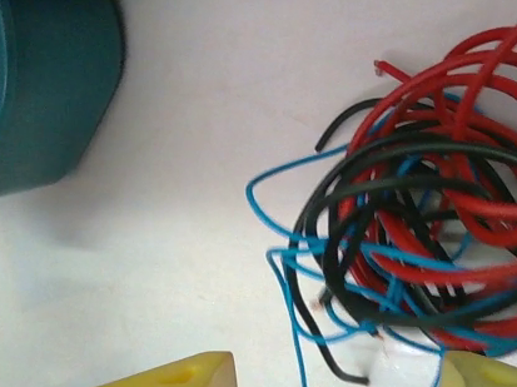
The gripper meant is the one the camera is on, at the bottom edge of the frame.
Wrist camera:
<question>Quick check: fingertips to the dark teal plastic tray at (26,30), along the approach axis, how far? I need it in cm.</question>
<answer>14.3 centimeters.</answer>
<question>How far should the hand move laterally to line up with the dark teal plastic tray at (26,30)? I need it in cm.</question>
<answer>Left 13.0 centimeters.</answer>
<question>Does the robot need to move its hand up or down, as its camera sees things, to point at the dark teal plastic tray at (26,30)?</question>
<answer>Up.</answer>
